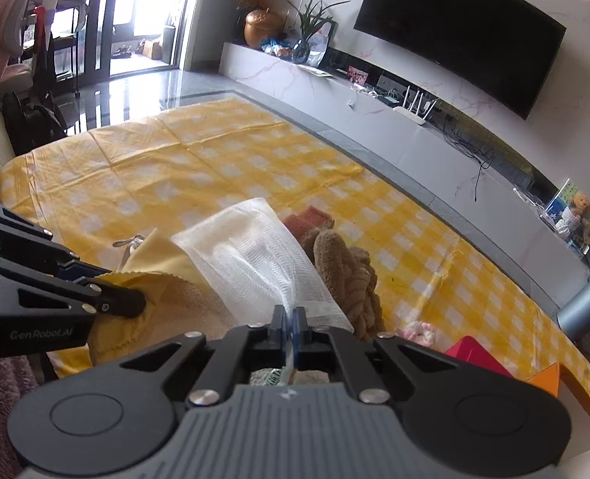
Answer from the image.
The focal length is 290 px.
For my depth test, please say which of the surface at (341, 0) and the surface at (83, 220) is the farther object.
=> the surface at (341, 0)
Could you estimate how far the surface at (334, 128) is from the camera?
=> 1.81 meters
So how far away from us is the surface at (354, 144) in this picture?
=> 1.74 meters
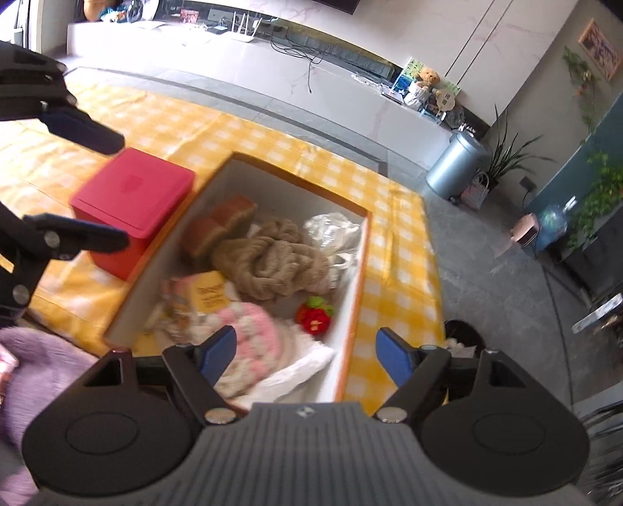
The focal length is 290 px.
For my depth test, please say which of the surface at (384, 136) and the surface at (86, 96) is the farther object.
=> the surface at (384, 136)
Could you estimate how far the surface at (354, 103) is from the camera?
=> 1.57 meters
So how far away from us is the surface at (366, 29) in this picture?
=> 1.36 meters
